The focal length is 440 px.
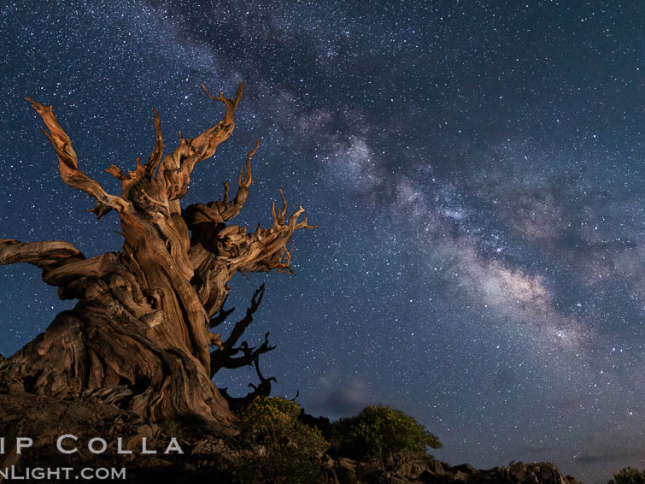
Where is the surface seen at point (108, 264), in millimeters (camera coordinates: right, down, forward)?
(-7644, 808, 15089)

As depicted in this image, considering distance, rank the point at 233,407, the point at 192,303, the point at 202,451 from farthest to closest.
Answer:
the point at 233,407 > the point at 192,303 > the point at 202,451

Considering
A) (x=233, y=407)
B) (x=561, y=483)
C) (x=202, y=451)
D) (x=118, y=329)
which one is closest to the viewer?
(x=202, y=451)

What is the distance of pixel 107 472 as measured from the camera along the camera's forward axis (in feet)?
24.1

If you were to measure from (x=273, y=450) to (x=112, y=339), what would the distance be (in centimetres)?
813

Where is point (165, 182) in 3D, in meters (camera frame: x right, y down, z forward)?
(-6.21, -2.33, 16.64)

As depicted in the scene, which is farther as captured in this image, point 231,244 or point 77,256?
point 231,244

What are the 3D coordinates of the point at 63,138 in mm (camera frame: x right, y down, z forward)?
(-9005, -3558, 14360)

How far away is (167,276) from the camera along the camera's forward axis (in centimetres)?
1589

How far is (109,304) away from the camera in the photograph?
46.6 feet

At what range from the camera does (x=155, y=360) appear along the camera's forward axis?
556 inches

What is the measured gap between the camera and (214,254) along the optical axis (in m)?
18.7

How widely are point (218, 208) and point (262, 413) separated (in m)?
11.2

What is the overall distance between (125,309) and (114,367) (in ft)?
6.15

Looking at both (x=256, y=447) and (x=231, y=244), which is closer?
(x=256, y=447)

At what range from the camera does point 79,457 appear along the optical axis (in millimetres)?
7656

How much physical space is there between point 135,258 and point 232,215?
19.5 feet

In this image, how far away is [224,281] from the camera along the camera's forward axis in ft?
60.5

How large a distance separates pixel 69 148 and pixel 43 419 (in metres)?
9.59

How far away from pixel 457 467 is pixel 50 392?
1211 centimetres

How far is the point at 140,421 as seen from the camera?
10111 millimetres

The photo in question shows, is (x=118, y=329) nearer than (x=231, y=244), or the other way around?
(x=118, y=329)

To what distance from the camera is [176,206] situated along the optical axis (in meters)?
17.7
